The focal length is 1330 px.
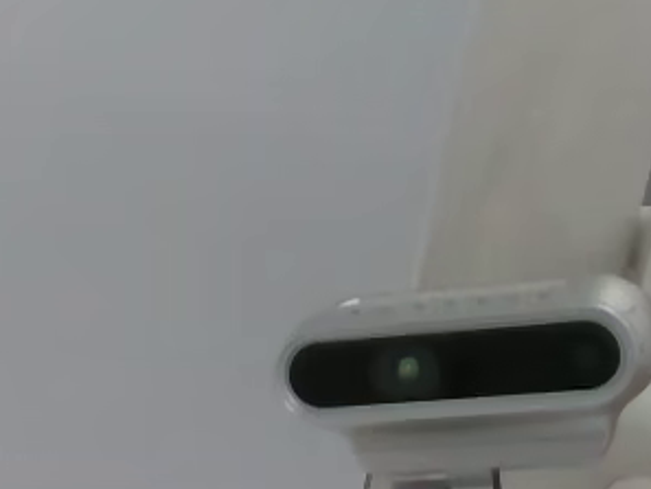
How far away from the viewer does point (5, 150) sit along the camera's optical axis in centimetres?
68.6

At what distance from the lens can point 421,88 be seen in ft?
2.245

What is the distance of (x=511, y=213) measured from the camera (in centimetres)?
166.4

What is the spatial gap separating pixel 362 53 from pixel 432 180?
0.074 metres

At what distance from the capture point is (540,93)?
1659 mm

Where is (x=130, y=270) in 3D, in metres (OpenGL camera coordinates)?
(-0.100, -0.014, -0.689)

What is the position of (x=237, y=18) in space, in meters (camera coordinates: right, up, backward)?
(-0.044, 0.114, -0.682)

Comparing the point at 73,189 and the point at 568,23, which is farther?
the point at 568,23

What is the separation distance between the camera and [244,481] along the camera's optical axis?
27.36 inches

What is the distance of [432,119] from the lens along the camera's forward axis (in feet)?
2.250

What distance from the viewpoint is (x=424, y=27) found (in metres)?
0.683

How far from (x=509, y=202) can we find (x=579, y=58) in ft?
0.655

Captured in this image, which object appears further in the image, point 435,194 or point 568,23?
point 568,23

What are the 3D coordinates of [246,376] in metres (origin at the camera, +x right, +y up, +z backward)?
(-0.041, -0.068, -0.692)

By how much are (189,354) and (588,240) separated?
1.057 meters

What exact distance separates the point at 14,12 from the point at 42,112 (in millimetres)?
51

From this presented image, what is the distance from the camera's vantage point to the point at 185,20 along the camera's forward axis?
26.86 inches

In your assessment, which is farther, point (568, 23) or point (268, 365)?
point (568, 23)

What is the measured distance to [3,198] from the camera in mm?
687

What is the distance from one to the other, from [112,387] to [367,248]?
0.149 metres

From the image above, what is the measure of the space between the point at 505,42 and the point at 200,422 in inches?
41.72
